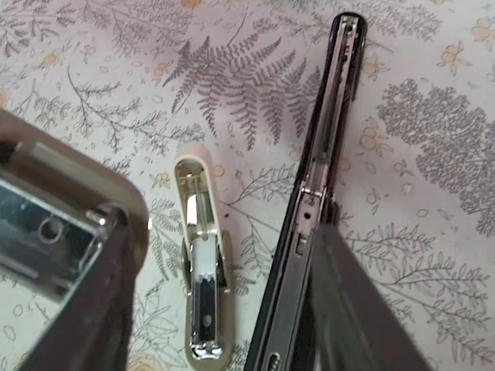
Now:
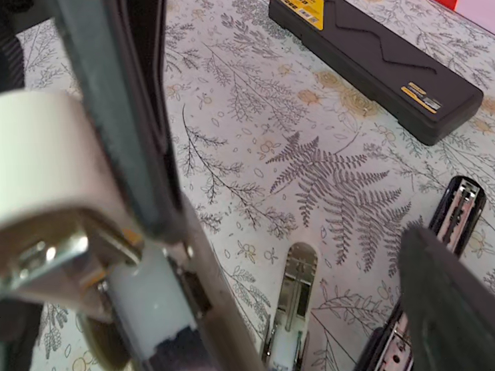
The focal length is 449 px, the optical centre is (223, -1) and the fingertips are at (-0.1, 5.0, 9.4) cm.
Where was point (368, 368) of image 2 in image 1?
[286, 234]
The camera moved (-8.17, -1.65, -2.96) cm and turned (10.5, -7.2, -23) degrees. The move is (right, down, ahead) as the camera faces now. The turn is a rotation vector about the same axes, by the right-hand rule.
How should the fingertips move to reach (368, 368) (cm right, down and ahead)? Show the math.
Same point in image 1: (286, 234)
Lens distortion: small
With the camera's turn undone = (286, 234) rotated by (-10.5, 7.2, 23) degrees = (225, 373)
Parallax in x = 225 - 368 = -143 px
Pixels from centre = 225 - 223 = 2 px
Depth = (focal length × move right - pixels from centre × move ahead) / parallax = (449 × (-8.17) - 2 × (-2.96)) / (-143) = (-3668.33 - (-5.92)) / (-143) = -3662.41 / (-143) = 25.6 cm
Right of the camera ≈ 8.3 cm
Down from the camera ≈ 19.8 cm
Offset = (right, down, depth) - fingertips = (8.3, 19.8, 25.6) - (-0.1, 5.0, 9.4) = (8.4, 14.8, 16.2) cm
If I closed now, would that point be between the fingertips? no
